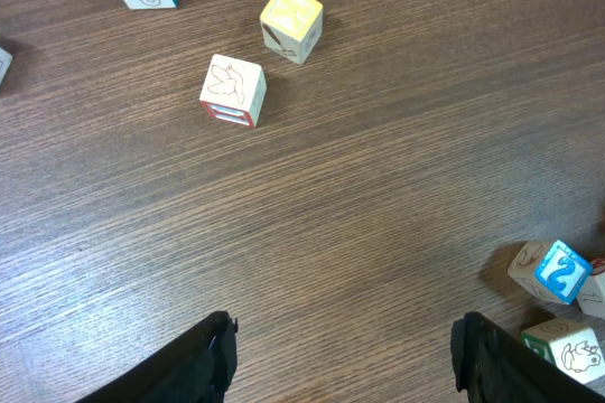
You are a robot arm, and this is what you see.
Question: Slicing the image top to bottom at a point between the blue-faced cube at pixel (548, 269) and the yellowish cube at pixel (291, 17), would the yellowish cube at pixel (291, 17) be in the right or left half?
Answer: left

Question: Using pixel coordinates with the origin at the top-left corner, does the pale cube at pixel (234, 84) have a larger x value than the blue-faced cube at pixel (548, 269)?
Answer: no

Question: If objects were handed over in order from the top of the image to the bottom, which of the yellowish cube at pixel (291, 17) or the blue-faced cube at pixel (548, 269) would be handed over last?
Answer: the blue-faced cube

